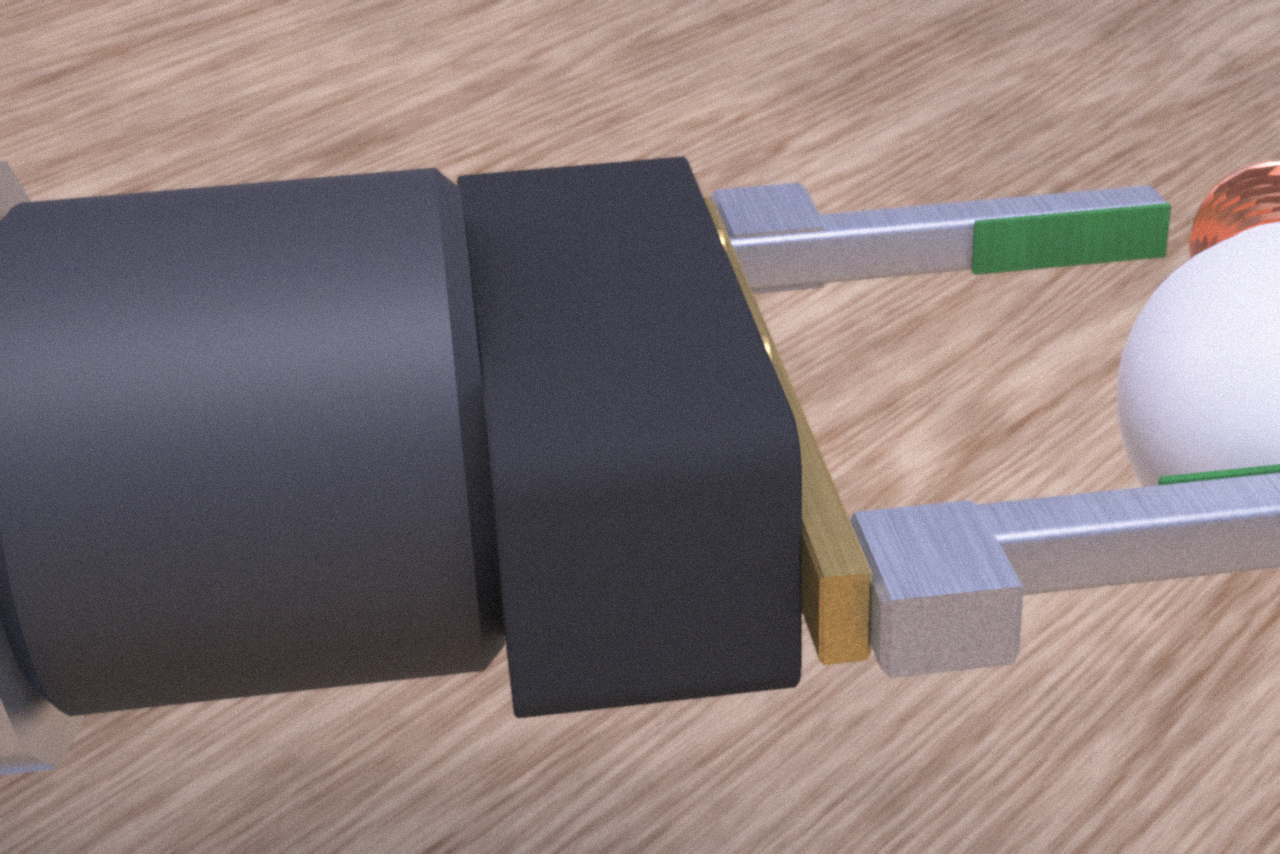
Q1. Looking at this photo, what's the depth of point (210, 107)?
A1. 68 cm

Q2. For the log: distance between point (1016, 730) and point (134, 442)?
A2. 27 cm

Q3. Compute the depth of point (134, 442) in camera coordinates.
A3. 22 cm

Q4. Please determine whether point (654, 661) is closer to the camera than point (1206, 66). (yes/no)
A4. Yes

Q5. Give the depth of point (1016, 730) relative to the camera.
A5. 44 cm

Q6. Given point (865, 596) and point (503, 137), return the one farther from the camera.
A6. Point (503, 137)

Q7. Please determine how far apart point (210, 107) and point (865, 596) are.
A7. 52 cm

Q8. What's the 3D distance point (1206, 66) to point (503, 137)?
A8. 28 cm

